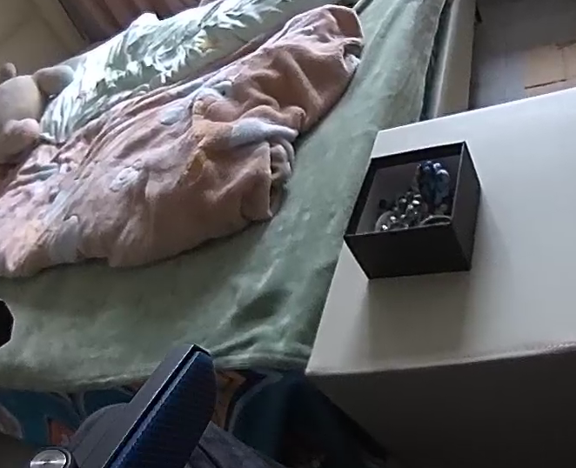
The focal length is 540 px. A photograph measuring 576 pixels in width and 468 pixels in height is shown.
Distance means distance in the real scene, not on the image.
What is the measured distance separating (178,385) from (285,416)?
1.417ft

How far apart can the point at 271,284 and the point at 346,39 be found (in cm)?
53.5

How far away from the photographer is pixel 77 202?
0.89 m

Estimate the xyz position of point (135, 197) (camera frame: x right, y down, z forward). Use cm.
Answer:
(-22.9, -4.9, 77.4)

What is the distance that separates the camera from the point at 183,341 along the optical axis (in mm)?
600

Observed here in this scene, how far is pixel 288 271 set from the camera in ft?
1.90

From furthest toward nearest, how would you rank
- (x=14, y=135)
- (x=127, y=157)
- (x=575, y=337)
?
(x=14, y=135) > (x=127, y=157) > (x=575, y=337)

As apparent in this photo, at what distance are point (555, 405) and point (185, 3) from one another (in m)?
2.23

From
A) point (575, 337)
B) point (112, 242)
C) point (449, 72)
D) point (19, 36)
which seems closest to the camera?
point (575, 337)

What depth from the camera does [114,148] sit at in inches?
41.19

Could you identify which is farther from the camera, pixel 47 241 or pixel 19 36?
pixel 19 36

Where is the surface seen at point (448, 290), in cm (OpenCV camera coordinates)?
(13.7, 5.0, 44.7)

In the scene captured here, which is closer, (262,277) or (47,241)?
(262,277)

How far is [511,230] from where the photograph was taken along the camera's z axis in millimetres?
457

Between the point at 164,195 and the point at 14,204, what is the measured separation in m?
0.84

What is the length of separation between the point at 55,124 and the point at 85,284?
0.92m

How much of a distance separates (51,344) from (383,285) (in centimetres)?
54.5

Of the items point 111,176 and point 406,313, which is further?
point 111,176

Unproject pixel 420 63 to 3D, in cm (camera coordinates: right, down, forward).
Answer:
(24.2, -32.1, 95.4)

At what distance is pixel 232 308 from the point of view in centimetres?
58.1

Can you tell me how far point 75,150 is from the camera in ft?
4.45

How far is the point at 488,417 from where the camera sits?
438mm

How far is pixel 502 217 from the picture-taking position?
1.559ft
